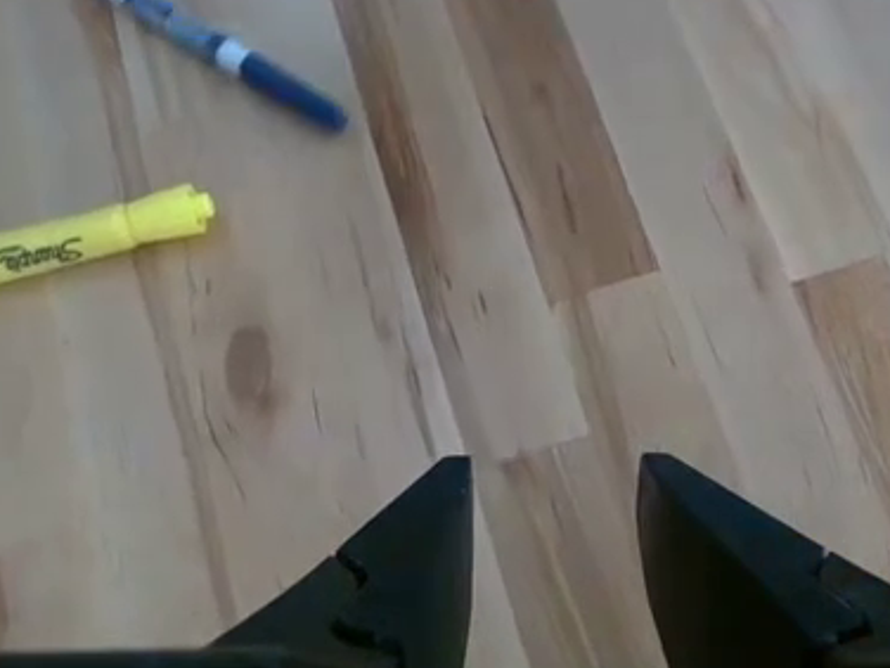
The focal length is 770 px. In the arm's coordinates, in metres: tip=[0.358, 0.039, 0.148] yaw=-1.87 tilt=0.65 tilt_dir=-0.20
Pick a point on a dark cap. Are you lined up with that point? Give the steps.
Dark cap: at (292, 91)
Going straight down, the gripper lands at: (553, 543)
Offset right in the picture ≈ -0.098 m
Offset up in the picture ≈ 0.169 m
Picture right, in the arm's axes = (cos(yaw), sin(yaw)) = (cos(-1.87), sin(-1.87)) = (-0.295, -0.956)
Picture up, in the arm's axes = (-sin(yaw), cos(yaw)) = (0.956, -0.295)
Move = offset right × picture right + offset up × picture up = -0.098 × (-0.295, -0.956) + 0.169 × (0.956, -0.295) = (0.190, 0.044) m
Target = tip + move = (0.358, 0.039) + (0.190, 0.044) = (0.548, 0.083) m
Length of the move = √(0.190² + 0.044²) = 0.195 m
Lined up (within 0.02 m)? 0.195 ≥ 0.02, so no
